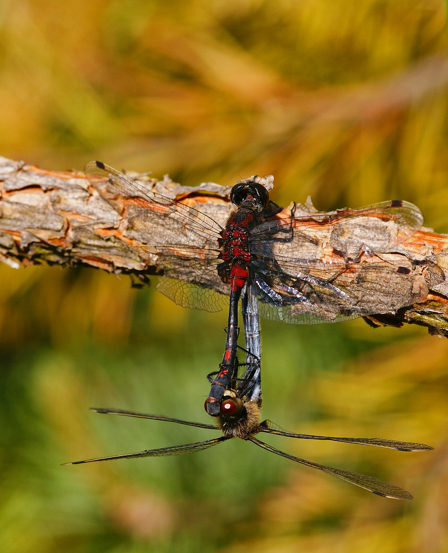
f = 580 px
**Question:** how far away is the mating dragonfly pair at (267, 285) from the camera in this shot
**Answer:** I'd estimate 9.8cm.

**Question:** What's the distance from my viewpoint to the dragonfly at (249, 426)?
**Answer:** I'd say 8.9cm.

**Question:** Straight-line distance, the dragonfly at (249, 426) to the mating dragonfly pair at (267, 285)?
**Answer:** Close to 2.3cm.

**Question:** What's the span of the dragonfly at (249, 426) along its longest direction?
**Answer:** It's about 5.2cm long.

